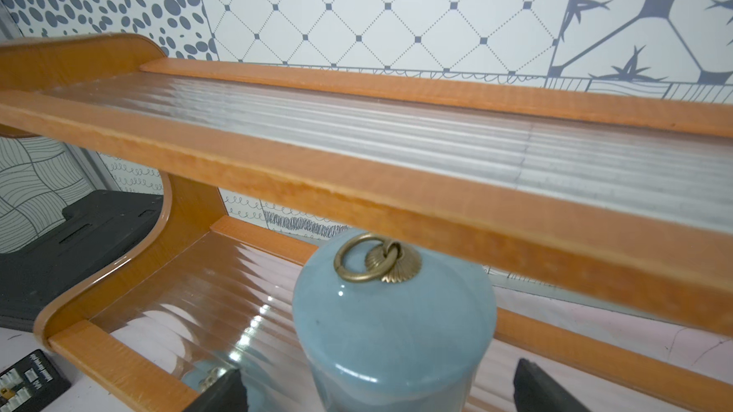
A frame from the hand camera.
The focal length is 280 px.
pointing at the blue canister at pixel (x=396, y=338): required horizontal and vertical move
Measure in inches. Aligning the claw with the blue canister at pixel (x=396, y=338) in the gripper's frame takes 0.2 in to the right and 0.7 in up.
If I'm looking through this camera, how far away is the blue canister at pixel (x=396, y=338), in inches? In this image, the depth of the blue canister at pixel (x=396, y=338) is roughly 3.5 in.
